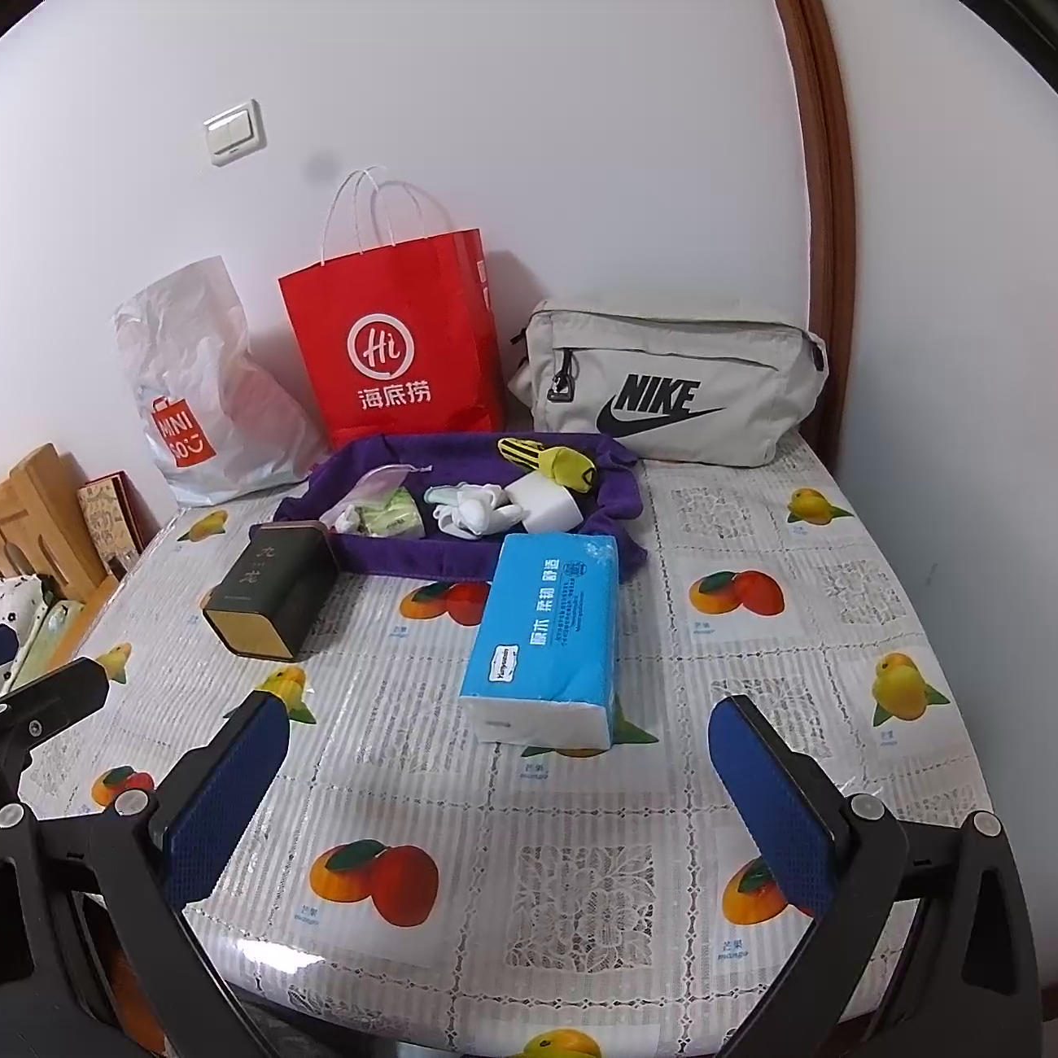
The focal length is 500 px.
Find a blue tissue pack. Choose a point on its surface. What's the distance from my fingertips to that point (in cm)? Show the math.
Where the fingertips would meet: pixel (503, 691), depth ≈ 12.9 cm
Blue tissue pack: pixel (540, 670), depth ≈ 28.8 cm
Forward = object depth − fingertip depth = 28.8 − 12.9 = 15.9 cm
Right of the fingertips ≈ 2.3 cm
Down from the fingertips ≈ 3.2 cm
Distance = √(forward² + right² + down²) = √(15.9² + 2.3² + 3.2²) = 16.4 cm
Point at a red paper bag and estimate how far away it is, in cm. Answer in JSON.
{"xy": [396, 336], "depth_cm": 53.5}
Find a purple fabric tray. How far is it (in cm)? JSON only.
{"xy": [455, 456], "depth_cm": 60.2}
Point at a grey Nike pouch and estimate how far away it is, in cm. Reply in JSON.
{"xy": [694, 383], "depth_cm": 49.5}
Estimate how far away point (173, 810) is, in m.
0.063
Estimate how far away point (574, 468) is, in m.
0.457
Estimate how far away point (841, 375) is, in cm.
57.8
